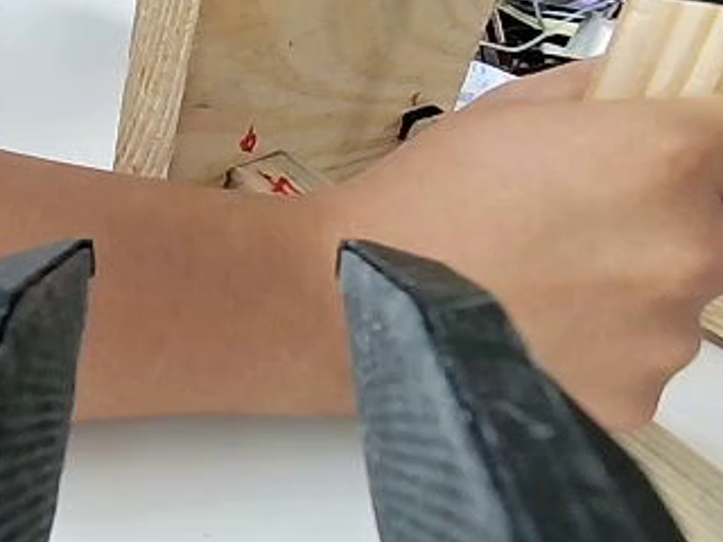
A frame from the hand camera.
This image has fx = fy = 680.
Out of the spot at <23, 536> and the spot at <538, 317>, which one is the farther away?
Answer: the spot at <538, 317>
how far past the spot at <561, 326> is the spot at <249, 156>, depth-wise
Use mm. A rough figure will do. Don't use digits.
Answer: eighty-six millimetres
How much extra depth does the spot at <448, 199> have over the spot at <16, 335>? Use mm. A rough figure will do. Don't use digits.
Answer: one hundred millimetres
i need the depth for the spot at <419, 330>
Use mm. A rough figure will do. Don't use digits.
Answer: seventy-one millimetres
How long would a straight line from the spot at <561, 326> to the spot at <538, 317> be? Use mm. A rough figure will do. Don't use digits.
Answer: six millimetres
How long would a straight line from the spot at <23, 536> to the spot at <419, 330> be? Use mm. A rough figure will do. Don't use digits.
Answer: forty-seven millimetres
